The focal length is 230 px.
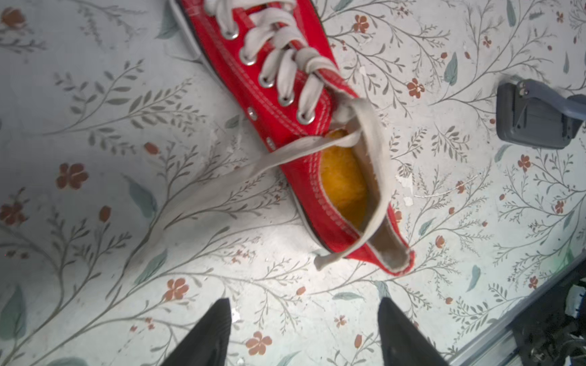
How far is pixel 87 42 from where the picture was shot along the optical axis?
0.498 ft

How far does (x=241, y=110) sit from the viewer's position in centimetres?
17.5

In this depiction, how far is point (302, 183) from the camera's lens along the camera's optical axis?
13.5 centimetres

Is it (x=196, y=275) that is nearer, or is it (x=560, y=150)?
(x=196, y=275)

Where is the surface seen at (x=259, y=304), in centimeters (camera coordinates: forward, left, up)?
(17.9, 2.5, -8.8)

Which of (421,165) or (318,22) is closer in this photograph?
(318,22)

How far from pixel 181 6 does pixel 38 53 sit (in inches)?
3.69

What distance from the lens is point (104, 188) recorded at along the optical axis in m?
0.154

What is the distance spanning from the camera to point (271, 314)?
181 millimetres

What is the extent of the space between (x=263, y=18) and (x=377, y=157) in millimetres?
96

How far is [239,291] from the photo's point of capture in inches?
6.89

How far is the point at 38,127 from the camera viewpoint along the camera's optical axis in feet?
0.480

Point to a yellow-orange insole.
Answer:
(344, 185)

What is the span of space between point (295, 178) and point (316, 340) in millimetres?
136

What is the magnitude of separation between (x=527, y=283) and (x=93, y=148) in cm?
42.9

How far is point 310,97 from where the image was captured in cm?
11.7

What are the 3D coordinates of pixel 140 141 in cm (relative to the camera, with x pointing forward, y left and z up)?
(15.9, 10.3, 2.7)

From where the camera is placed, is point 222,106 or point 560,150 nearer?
point 222,106
